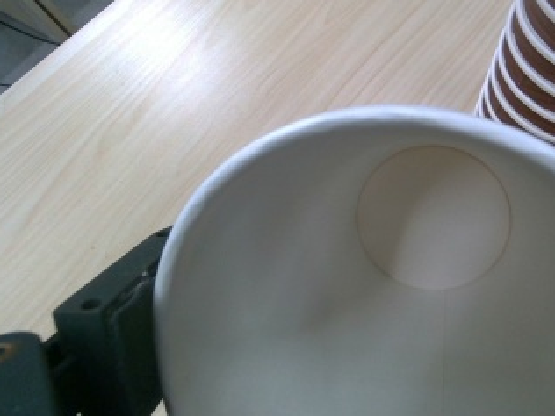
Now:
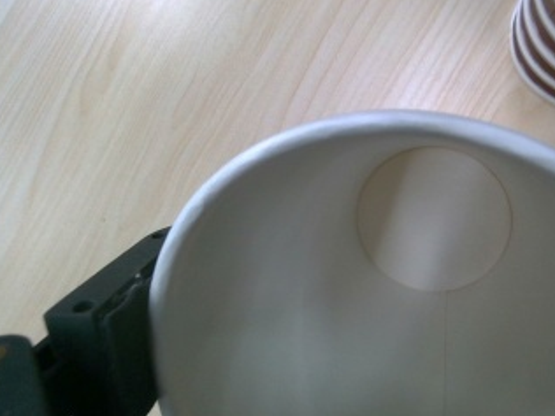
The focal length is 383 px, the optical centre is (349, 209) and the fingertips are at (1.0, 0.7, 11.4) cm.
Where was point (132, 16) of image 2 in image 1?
[162, 84]
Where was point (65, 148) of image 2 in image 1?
[74, 181]
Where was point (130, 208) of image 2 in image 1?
[121, 238]
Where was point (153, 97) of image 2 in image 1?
[166, 146]
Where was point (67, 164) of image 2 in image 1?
[72, 195]
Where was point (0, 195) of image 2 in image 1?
out of view
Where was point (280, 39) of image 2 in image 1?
[284, 113]
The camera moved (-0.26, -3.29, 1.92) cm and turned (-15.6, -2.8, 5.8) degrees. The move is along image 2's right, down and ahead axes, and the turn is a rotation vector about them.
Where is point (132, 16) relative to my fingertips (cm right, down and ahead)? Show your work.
Same point in image 1: (162, 84)
Lens distortion: small
Corrected for the turn = (162, 84) rotated by (15.6, 2.8, -5.8) degrees = (144, -19)
Parallax in y = -19 − 16 = -35 px
Pixels from centre = -19 − 209 = -228 px
Depth = (focal length × move down − pixels from centre × move ahead) ÷ parallax = (383 × (-3.29) − (-228) × 1.92) ÷ (-35) = (-1260.07 − (-437.76)) ÷ (-35) = -822.31 ÷ (-35) = 23.5 cm
Right of the camera ≈ -13.5 cm
Down from the camera ≈ -12.0 cm
Offset = (right, down, depth) − fingertips = (-13.5, -12.0, 23.5) − (1.0, 0.7, 11.4) = (-14.5, -12.7, 12.1) cm
Would the fingertips close on that exact spot? no
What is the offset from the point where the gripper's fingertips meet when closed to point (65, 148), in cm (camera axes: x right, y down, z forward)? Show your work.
Same point in image 1: (74, 181)
Lens distortion: small
Corrected for the turn = (74, 181) rotated by (15.6, 2.8, -5.8) degrees = (82, 103)
Parallax in y = 103 − 148 = -45 px
Pixels from centre = 103 − 209 = -106 px
Depth = (focal length × move down − pixels from centre × move ahead) ÷ parallax = (383 × (-3.29) − (-106) × 1.92) ÷ (-45) = (-1260.07 − (-203.52)) ÷ (-45) = -1056.55 ÷ (-45) = 23.5 cm
Right of the camera ≈ -17.6 cm
Down from the camera ≈ -3.8 cm
Offset = (right, down, depth) − fingertips = (-17.6, -3.8, 23.5) − (1.0, 0.7, 11.4) = (-18.6, -4.5, 12.1) cm
Would the fingertips close on that exact spot? no
